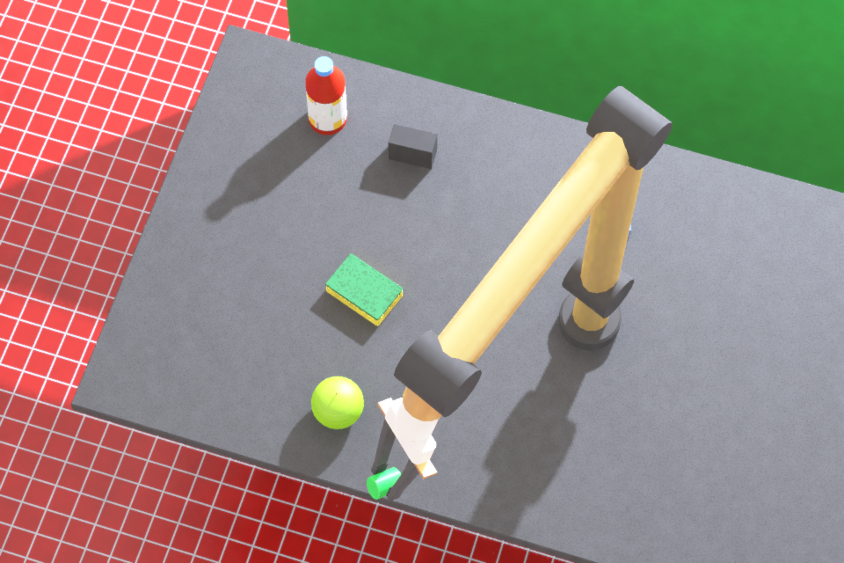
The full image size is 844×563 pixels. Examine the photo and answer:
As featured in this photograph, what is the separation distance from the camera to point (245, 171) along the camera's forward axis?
10.543 ft

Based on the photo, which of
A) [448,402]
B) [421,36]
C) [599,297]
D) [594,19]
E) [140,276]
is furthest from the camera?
[421,36]

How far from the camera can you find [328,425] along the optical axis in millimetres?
2981

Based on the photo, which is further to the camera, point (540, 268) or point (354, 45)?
point (354, 45)

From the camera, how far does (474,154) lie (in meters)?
3.23

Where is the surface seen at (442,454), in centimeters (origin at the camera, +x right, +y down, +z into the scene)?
(3.3, 27.6, 300.7)

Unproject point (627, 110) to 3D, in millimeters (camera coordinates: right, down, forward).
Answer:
(267, -222, 2453)

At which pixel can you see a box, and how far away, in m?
[412, 146], 3.168 m

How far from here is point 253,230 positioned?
10.392 ft

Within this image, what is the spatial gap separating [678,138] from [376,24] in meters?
0.64

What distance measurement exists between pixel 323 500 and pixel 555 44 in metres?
0.98

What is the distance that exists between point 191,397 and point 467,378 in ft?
2.58

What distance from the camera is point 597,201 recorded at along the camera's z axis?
8.057 ft

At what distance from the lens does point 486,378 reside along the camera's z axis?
3061 mm

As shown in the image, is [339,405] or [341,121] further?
[341,121]

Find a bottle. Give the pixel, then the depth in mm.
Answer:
[326,97], 3128 mm

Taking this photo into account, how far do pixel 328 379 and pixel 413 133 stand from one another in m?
0.47

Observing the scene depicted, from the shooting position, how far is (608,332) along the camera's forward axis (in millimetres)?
3059

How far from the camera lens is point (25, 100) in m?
3.96
